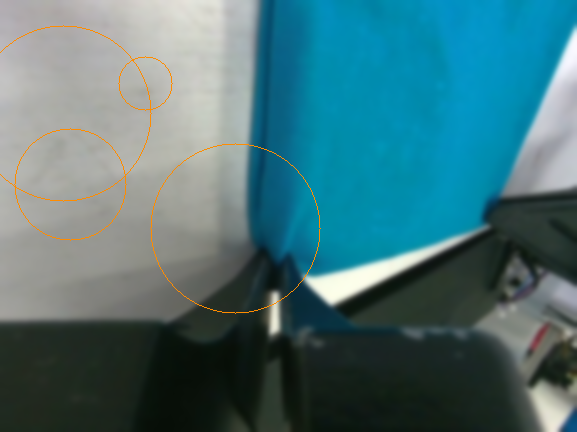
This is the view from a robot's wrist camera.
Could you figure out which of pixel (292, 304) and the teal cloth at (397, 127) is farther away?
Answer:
teal cloth at (397, 127)
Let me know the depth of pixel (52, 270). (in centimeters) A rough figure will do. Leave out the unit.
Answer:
10
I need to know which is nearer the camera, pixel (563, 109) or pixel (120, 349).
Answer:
pixel (120, 349)
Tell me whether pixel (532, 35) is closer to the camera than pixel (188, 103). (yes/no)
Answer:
no
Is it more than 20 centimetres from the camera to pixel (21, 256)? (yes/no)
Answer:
no
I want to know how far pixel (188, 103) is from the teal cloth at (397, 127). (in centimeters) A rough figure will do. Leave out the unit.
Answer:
9
